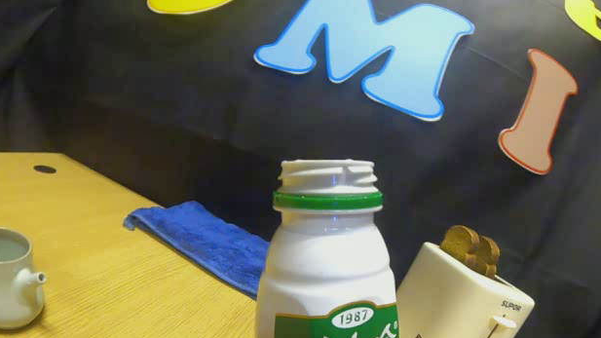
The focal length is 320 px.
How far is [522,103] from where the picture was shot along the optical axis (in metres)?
0.451

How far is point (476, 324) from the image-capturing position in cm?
23.1

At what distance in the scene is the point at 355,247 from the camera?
83mm

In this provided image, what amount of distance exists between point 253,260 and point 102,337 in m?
0.266

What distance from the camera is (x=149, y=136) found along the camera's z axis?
0.518 m

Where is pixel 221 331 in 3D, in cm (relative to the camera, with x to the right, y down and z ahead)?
(-7.9, 17.0, 25.0)

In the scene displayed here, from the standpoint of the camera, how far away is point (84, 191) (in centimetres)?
47.8

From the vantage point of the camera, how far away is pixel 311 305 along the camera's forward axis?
0.073m

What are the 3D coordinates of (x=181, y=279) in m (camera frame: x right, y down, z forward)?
(-0.144, 0.140, 0.327)

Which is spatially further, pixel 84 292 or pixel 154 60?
pixel 154 60

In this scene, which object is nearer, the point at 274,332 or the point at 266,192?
the point at 274,332

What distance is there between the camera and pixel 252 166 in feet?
1.601

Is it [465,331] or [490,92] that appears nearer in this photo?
[465,331]

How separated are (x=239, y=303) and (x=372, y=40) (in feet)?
1.562

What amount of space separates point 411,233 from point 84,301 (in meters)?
0.455

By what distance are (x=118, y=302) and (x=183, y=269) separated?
12.7 centimetres

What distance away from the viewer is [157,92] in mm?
512

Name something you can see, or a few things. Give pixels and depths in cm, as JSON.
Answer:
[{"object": "bottle", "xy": [329, 331], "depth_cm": 7.0}, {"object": "white toaster", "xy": [464, 313], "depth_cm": 23.8}, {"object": "blue towel", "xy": [201, 237], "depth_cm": 43.4}]
